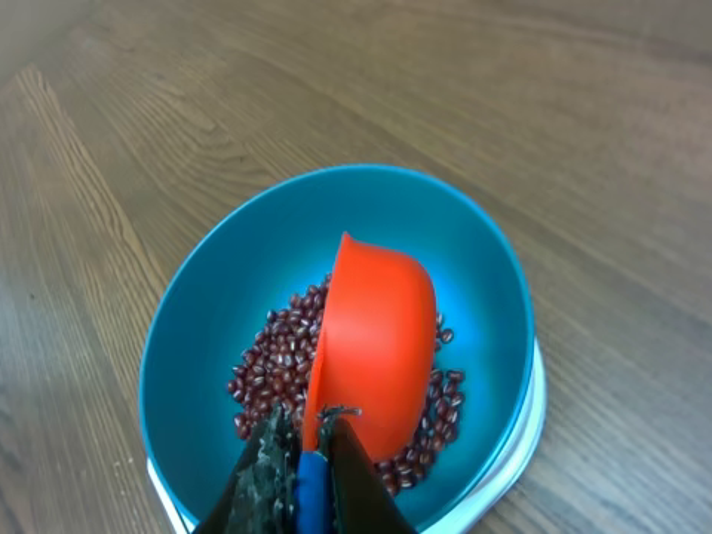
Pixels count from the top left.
> In the wrist view, how should the gripper be shifted to sit in line with the orange scoop (centimeters)?
1.4 right, then 1.0 up
> What about the bright blue round bowl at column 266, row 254, within 10 cm of the jaw tips? Reply YES or NO.
NO
> Tool tip moves 4 cm along its heading. Still short of the orange scoop afterwards? Reply YES or NO.
NO
